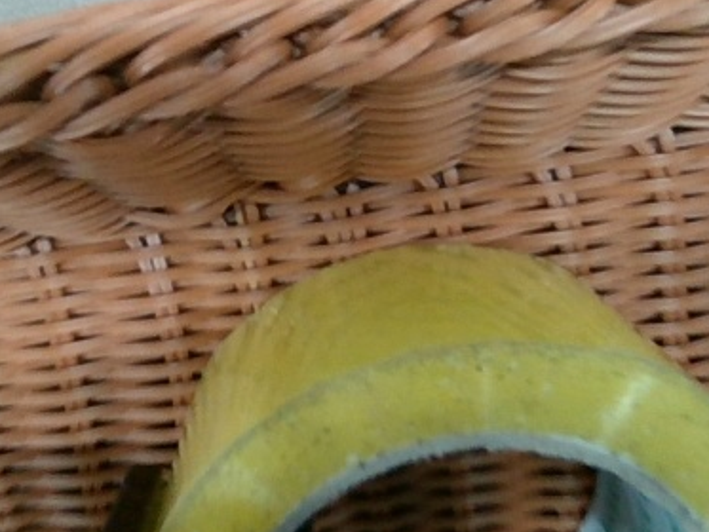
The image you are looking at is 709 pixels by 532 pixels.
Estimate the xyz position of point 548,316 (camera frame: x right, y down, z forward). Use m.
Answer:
(0.029, 0.008, 0.118)

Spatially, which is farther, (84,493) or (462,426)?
(84,493)

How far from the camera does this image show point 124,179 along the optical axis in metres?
0.11

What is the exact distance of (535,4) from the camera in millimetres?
92

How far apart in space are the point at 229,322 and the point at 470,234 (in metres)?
0.05

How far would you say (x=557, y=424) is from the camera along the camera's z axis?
0.11m

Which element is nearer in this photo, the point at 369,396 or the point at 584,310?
the point at 369,396

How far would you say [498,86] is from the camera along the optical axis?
4.28 inches

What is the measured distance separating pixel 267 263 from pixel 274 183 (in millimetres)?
19

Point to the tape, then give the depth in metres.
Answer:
[445, 356], 0.106 metres

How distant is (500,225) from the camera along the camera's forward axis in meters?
0.16

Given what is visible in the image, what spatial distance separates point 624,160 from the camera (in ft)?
0.52

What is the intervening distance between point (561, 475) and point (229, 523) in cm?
9.4

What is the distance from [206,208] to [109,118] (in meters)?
0.06

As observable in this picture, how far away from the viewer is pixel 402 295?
12.7 cm

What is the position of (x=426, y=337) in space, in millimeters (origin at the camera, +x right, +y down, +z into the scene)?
(10, 10, 111)

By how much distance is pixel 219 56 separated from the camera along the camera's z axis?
0.09 m
